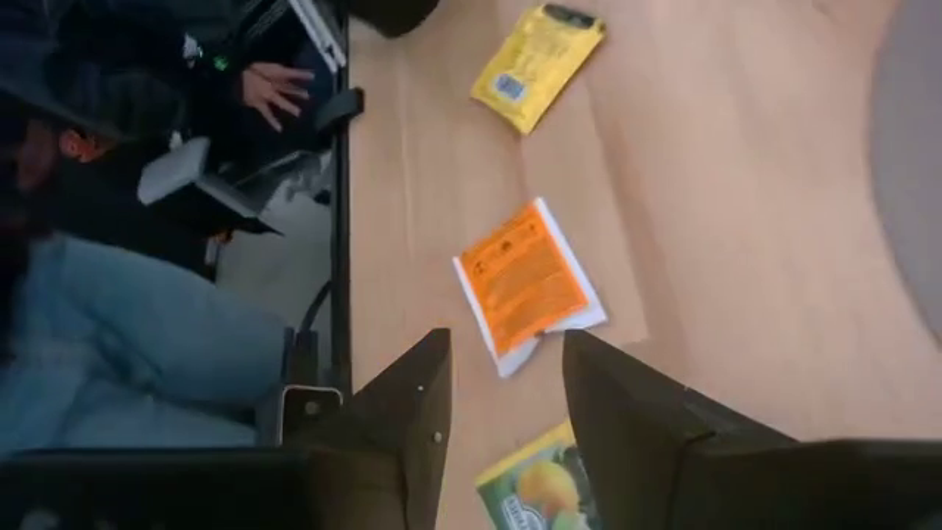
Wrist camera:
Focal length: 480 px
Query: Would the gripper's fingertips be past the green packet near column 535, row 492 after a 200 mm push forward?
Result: Yep
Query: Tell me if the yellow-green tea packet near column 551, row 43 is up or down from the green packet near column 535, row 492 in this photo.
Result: Up
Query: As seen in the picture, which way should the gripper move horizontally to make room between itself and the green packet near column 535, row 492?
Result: Left
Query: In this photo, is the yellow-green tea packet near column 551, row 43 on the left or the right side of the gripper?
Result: Right
